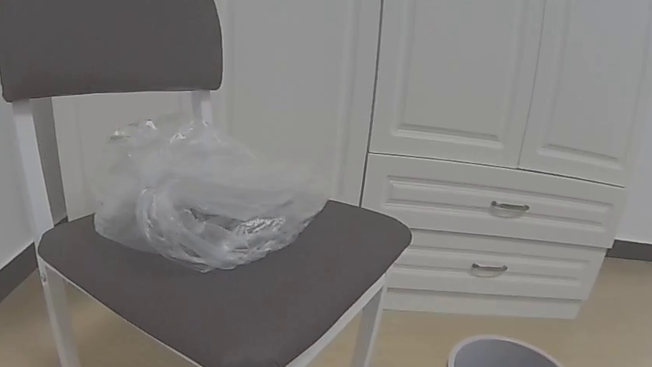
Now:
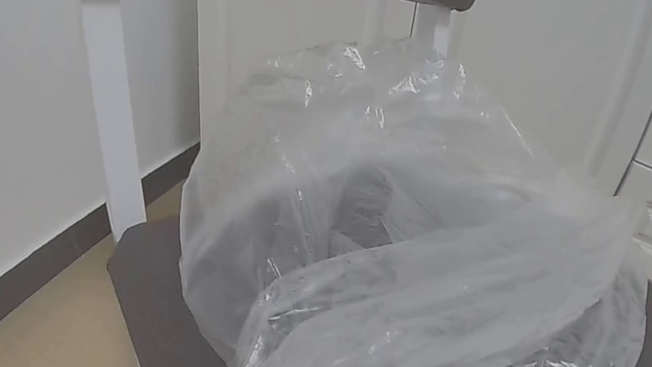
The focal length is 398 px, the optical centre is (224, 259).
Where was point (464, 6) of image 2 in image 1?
[216, 87]
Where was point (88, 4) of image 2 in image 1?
[17, 114]
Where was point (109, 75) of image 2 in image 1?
[29, 149]
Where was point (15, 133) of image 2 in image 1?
out of view
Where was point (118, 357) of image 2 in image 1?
out of view
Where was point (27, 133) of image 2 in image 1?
out of view
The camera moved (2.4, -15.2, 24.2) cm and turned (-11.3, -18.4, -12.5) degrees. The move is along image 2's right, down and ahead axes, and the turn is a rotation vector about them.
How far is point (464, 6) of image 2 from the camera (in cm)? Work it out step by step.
In image 1: (216, 87)
Lens distortion: too large to triangulate
Depth by eye: about 32.4 cm
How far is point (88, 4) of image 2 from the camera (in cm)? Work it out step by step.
In image 1: (17, 114)
Lens distortion: too large to triangulate
Depth by eye: about 21.1 cm
